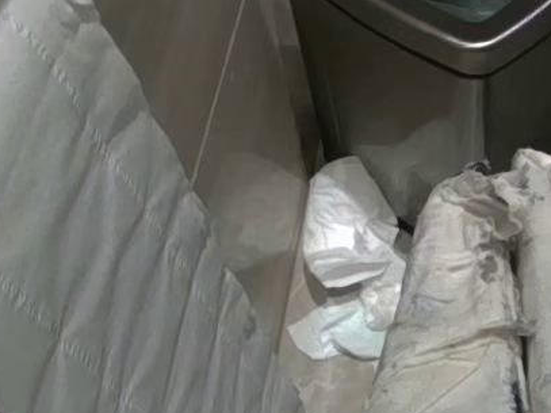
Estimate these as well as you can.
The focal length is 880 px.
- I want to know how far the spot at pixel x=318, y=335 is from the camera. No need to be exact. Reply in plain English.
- Roughly 80 cm from the viewpoint.
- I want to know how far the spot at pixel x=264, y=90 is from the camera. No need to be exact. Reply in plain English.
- Roughly 74 cm from the viewpoint.
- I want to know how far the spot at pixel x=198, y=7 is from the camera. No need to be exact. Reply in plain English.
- Roughly 58 cm from the viewpoint.
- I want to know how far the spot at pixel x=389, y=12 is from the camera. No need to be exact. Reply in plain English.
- Roughly 61 cm from the viewpoint.
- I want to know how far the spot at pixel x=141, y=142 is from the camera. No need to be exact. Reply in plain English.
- Roughly 27 cm from the viewpoint.
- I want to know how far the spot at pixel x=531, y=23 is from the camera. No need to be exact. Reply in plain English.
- Roughly 59 cm from the viewpoint.
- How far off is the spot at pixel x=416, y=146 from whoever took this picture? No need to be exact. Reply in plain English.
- I'd estimate 73 cm.
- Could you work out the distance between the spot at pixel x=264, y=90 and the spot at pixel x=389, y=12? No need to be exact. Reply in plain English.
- Roughly 15 cm in a straight line.
